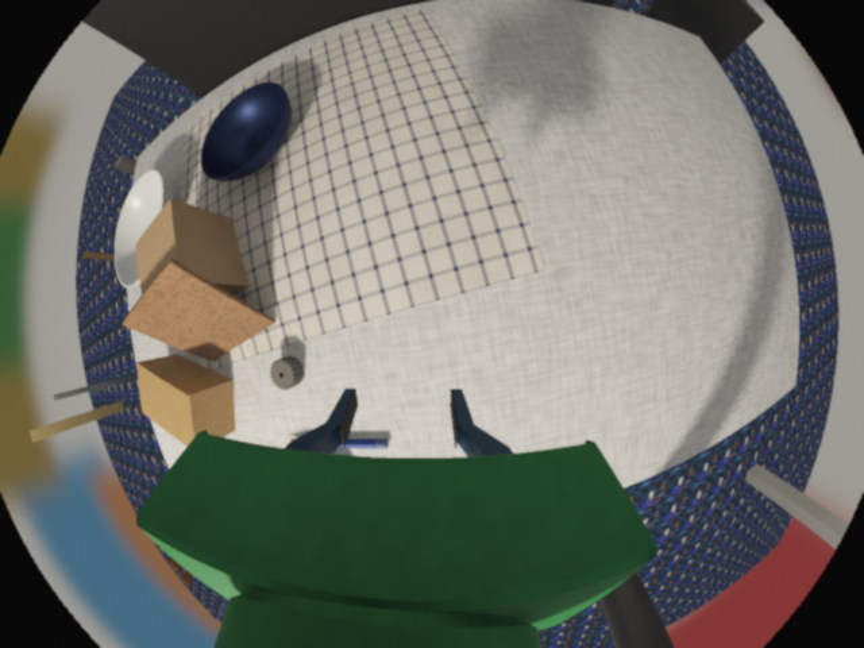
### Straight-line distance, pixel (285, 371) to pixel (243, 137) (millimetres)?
about 307 millimeters

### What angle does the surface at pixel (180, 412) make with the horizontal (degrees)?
about 0°

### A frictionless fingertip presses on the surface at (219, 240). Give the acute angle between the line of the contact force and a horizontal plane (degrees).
about 0°

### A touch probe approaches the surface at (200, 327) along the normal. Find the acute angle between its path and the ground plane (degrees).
about 27°

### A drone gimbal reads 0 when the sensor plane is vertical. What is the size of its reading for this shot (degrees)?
about 83°

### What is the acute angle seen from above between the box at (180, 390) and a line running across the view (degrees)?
about 11°

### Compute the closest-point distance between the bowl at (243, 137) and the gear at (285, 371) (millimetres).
about 200 millimeters

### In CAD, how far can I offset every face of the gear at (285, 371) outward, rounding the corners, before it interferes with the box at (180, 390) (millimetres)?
about 80 millimeters

